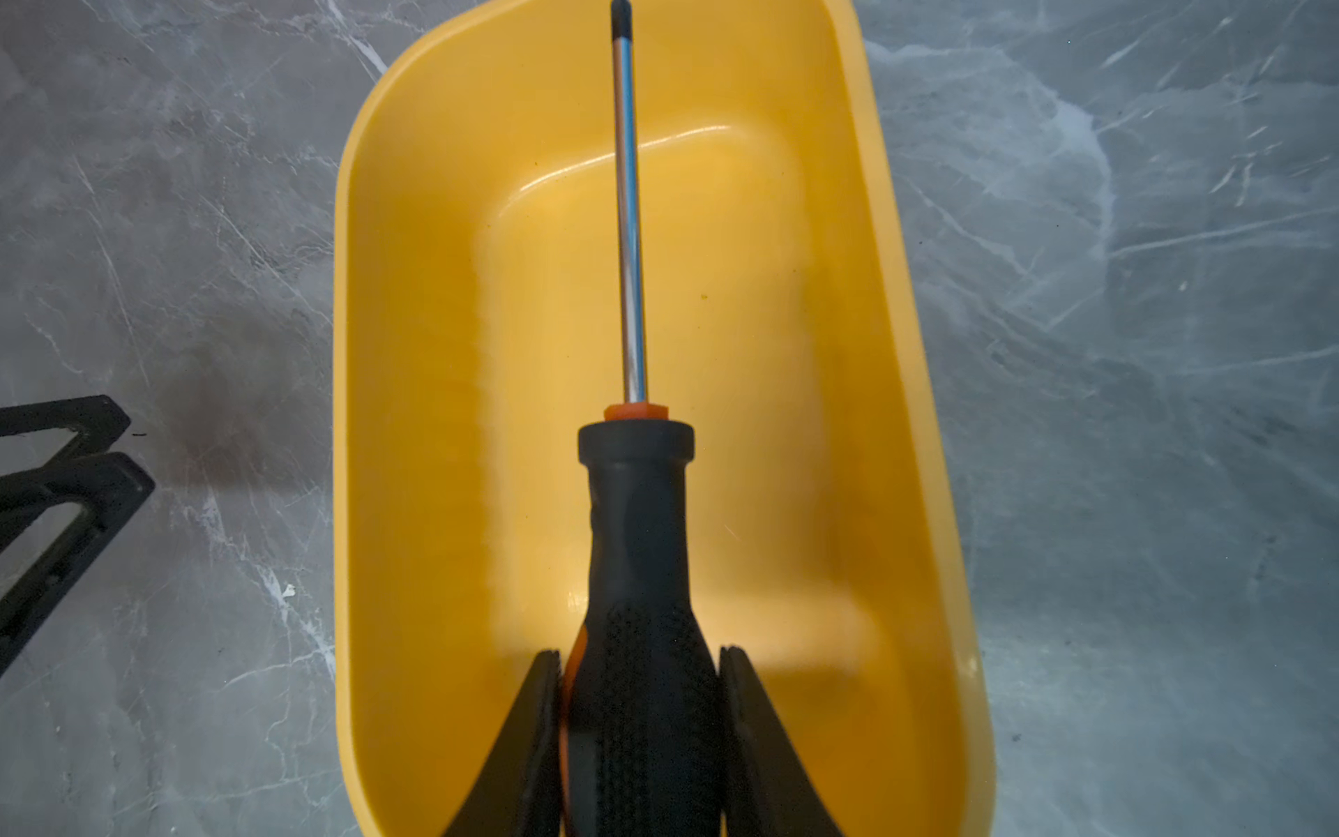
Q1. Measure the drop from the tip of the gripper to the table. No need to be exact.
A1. 8 cm

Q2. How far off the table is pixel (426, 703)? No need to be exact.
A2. 4 cm

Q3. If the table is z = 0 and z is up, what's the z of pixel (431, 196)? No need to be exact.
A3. 4 cm

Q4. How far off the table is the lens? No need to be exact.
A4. 18 cm

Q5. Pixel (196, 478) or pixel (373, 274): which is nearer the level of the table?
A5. pixel (196, 478)

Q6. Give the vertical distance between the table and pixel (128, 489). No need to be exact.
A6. 8 cm

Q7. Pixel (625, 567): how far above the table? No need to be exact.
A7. 9 cm

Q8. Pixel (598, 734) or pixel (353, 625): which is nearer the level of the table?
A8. pixel (353, 625)

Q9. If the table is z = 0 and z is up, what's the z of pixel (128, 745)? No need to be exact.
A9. 0 cm

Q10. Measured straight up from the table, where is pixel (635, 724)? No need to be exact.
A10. 10 cm

